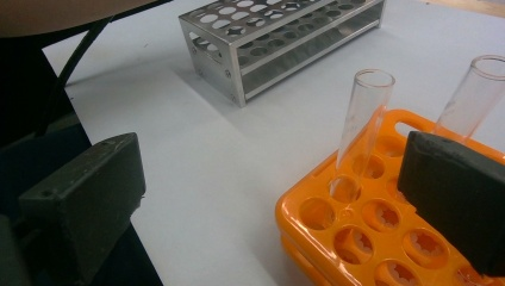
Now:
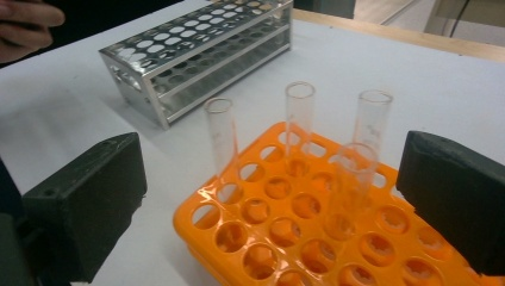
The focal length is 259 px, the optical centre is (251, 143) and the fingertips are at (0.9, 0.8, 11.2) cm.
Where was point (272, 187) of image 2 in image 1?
[392, 187]
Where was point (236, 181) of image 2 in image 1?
[350, 174]
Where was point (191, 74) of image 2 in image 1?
[275, 47]
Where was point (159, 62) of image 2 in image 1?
[245, 30]
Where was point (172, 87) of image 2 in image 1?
[255, 60]
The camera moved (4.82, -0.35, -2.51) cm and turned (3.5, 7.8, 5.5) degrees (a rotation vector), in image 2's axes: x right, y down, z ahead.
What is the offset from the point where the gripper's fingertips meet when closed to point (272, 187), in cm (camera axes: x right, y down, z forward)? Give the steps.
Same point in image 1: (392, 187)
Lens distortion: small
Without the rotation = (392, 187) rotated by (-3.5, -7.8, -5.5) degrees = (354, 189)
Parallax in x = 354 − 272 = 82 px
Pixels from centre = 354 − 251 = 103 px
Depth = (focal length × move right − pixels from centre × move ahead) / parallax = (259 × 4.82 − 103 × (-2.51)) / 82 = (1248.38 − (-258.53)) / 82 = 1506.91 / 82 = 18.4 cm
Right of the camera = (x − centre x) × depth / focal length = (272 − 251) × 18.4 / 259 = 1.5 cm
Down from the camera = (y − centre y) × depth / focal length = (187 − 143) × 18.4 / 259 = 3.1 cm
From the fingertips = (right, down, depth) − fingertips = (1.5, 3.1, 18.4) − (0.9, 0.8, 11.2) = (0.6, 2.3, 7.2) cm
Is that point where the fingertips would close? no
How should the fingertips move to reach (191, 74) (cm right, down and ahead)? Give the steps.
Same point in image 1: (275, 47)
Lens distortion: small
Without the rotation = (275, 47) rotated by (-3.5, -7.8, -5.5) degrees = (231, 65)
Parallax in x = 231 − 191 = 40 px
Pixels from centre = 231 − 251 = -20 px
Depth = (focal length × move right − pixels from centre × move ahead) / parallax = (259 × 4.82 − (-20) × (-2.51)) / 40 = (1248.38 − 50.2) / 40 = 1198.18 / 40 = 30.0 cm
Right of the camera = (x − centre x) × depth / focal length = (191 − 251) × 30.0 / 259 = -6.9 cm
Down from the camera = (y − centre y) × depth / focal length = (74 − 143) × 30.0 / 259 = -8.0 cm
From the fingertips = (right, down, depth) − fingertips = (-6.9, -8.0, 30.0) − (0.9, 0.8, 11.2) = (-7.8, -8.8, 18.8) cm
Is that point where the fingertips would close? no
